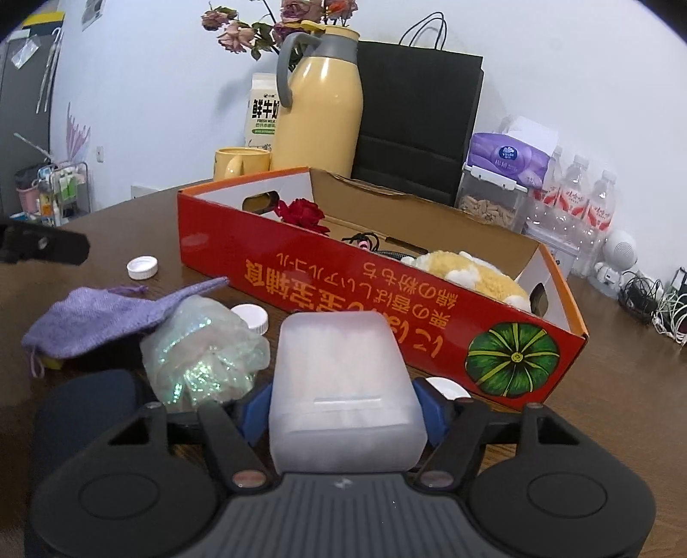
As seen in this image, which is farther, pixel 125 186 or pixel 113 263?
pixel 125 186

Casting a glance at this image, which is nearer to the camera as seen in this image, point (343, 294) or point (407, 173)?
point (343, 294)

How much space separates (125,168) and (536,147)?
146.2 cm

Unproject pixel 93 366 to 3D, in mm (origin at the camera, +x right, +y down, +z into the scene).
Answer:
(-162, 37, 157)

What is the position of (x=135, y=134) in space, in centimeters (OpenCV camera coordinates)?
(-84.8, -71.1, 94.0)

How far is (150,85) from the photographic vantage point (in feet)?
2.65

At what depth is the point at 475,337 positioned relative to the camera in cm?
18.1

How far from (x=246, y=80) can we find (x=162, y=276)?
74.6 cm

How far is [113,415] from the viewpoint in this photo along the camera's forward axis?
9.8cm

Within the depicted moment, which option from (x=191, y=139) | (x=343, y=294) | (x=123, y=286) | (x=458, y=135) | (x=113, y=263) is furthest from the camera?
(x=191, y=139)

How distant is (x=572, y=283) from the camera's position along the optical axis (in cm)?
46.4

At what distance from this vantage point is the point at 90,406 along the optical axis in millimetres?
100

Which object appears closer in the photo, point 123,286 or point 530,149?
point 123,286

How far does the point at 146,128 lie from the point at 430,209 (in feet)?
3.82

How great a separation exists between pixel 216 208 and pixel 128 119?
4.227ft

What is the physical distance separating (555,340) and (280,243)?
18.7 centimetres

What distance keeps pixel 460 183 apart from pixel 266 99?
1.312ft

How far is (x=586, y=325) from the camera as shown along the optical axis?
336 millimetres

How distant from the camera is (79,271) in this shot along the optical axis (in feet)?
0.78

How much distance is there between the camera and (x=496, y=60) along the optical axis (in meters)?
0.43

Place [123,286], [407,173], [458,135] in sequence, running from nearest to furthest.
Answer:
[123,286] → [458,135] → [407,173]

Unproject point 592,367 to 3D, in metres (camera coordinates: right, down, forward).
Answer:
(0.257, 0.060, 0.254)

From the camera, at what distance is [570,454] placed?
54 millimetres
